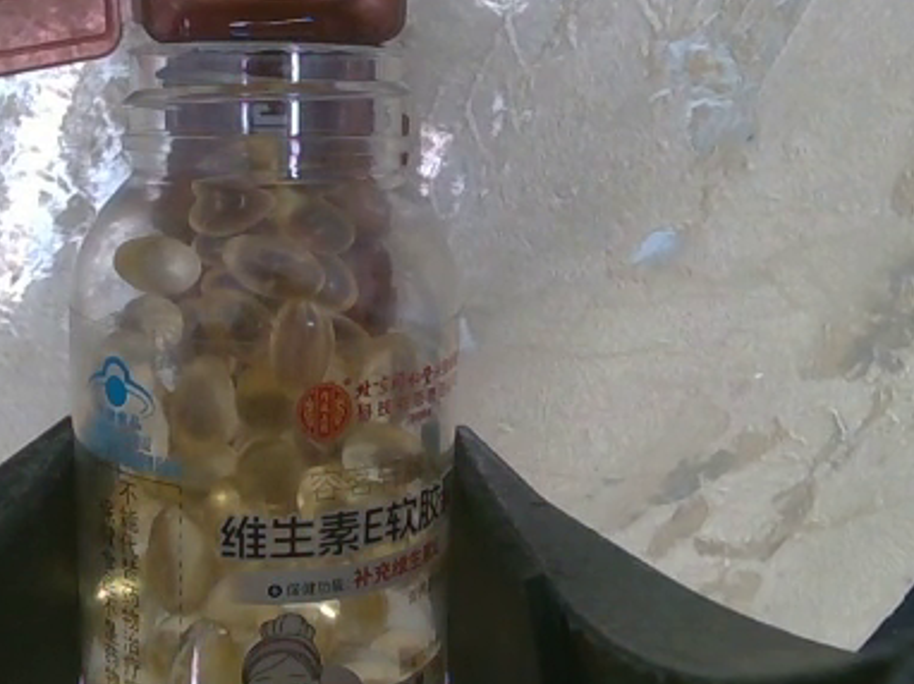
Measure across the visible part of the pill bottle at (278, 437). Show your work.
Real size: about 4.6 cm
Opposite edges: (77, 437), (451, 437)
Apparent size = 451 - 77 = 374 px
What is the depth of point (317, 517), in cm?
10.6
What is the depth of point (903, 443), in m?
0.20
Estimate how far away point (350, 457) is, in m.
0.11
